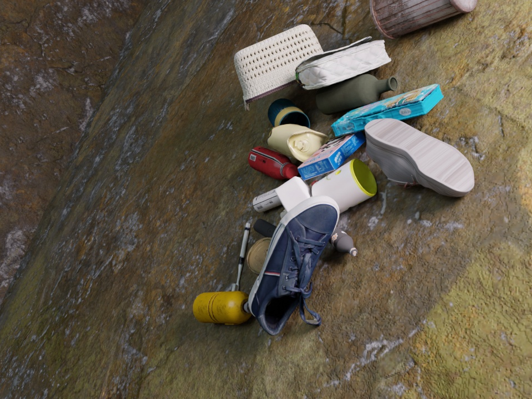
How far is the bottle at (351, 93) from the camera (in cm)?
115.1
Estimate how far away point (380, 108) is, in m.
1.03
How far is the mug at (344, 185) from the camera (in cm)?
102.0
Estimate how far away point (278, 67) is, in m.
1.22
